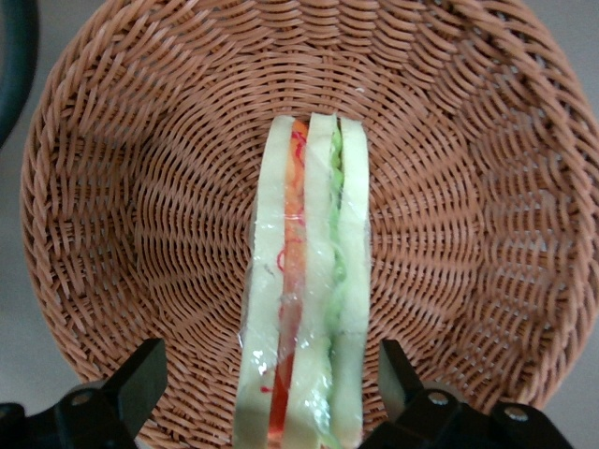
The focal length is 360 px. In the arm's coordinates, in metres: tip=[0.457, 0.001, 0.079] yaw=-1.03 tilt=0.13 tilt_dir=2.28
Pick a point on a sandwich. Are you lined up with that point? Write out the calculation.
Sandwich: at (304, 281)
Spot straight below the gripper: (275, 345)
Error right in the picture ~ 0.016 m
Error up in the picture ~ 0.036 m
Picture right, in the arm's axes = (cos(yaw), sin(yaw)) = (cos(-1.03), sin(-1.03)) = (0.515, -0.857)
Picture up, in the arm's axes = (-sin(yaw), cos(yaw)) = (0.857, 0.515)
Move = error right * picture right + error up * picture up = 0.016 * (0.515, -0.857) + 0.036 * (0.857, 0.515) = (0.039, 0.005) m
Target = tip + move = (0.457, 0.001) + (0.039, 0.005) = (0.496, 0.006) m
Distance to move = sqrt(0.039**2 + 0.005**2) = 0.039 m
Lined up (within 0.02 m)? 0.039 >= 0.02, so no
